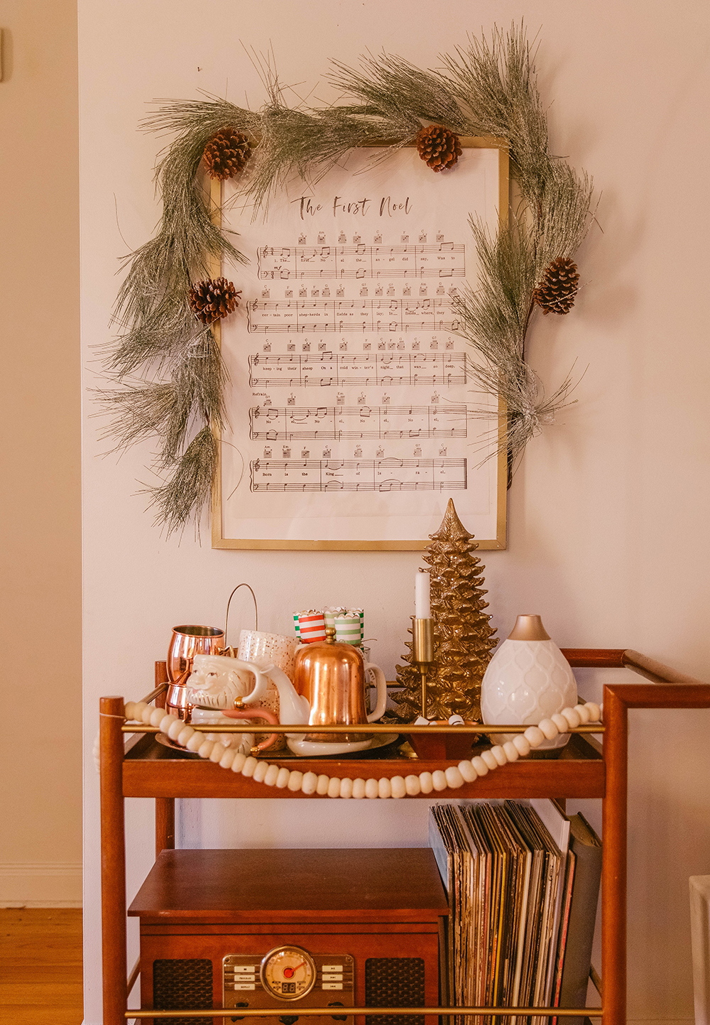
[request] depth from camera for the pine garland at (x=309, y=145)
I need it in metres.
[reply] Roughly 1.4 m.
[request] Tell me: the sheet music paper at (x=356, y=356) or the copper tea kettle at (x=328, y=695), which is nearer the camera?
[reply] The copper tea kettle.
[request] Not the pixel distance, the real one: how far is the point at (x=637, y=182) from the pine garland at (x=309, y=145) in metres?
[reply] Roughly 0.5 m.
[request] How far does the camera sit from the gold candlestick holder at (x=423, y=653) in metres?
[reply] Roughly 1.2 m.
